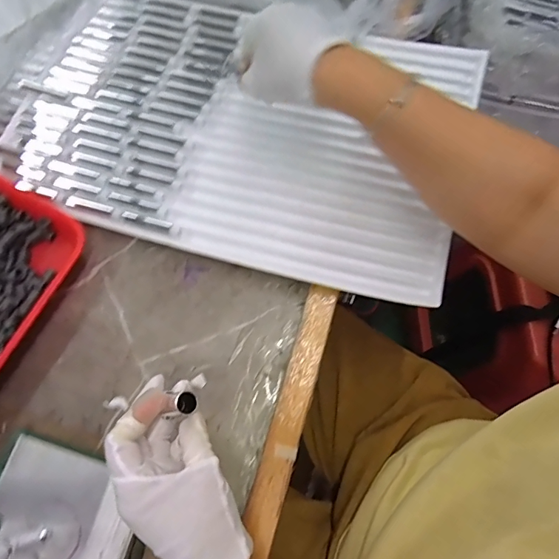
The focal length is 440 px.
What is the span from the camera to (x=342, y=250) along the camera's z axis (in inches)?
17.36

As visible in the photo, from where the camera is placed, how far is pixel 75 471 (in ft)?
1.13

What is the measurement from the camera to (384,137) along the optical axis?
37.9cm

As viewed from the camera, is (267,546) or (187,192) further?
(187,192)

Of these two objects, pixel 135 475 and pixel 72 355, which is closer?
pixel 135 475

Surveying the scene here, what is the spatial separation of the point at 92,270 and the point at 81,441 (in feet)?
0.56

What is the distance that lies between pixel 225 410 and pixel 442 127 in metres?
0.30

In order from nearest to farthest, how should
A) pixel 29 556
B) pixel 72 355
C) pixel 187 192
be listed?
pixel 29 556 → pixel 72 355 → pixel 187 192

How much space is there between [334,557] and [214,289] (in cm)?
28.9

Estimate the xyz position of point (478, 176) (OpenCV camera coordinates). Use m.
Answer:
(0.155, -0.079, 0.354)

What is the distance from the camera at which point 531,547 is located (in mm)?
206

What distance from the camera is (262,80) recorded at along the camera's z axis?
0.39 meters

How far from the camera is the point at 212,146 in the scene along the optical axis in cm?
49.6

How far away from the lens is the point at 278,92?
0.39 meters

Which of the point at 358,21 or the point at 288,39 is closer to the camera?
the point at 288,39

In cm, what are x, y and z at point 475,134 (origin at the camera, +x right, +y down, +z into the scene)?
(15.2, -11.2, 35.4)

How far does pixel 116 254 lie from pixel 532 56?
607mm

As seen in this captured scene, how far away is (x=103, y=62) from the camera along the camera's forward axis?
0.53 metres

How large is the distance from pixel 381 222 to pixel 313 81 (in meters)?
0.15

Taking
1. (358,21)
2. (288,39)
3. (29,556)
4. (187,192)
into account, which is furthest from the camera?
(358,21)

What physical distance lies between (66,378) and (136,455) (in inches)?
6.80

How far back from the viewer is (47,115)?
0.49 meters

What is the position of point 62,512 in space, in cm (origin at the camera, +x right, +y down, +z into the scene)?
(-17.2, 18.5, 32.7)
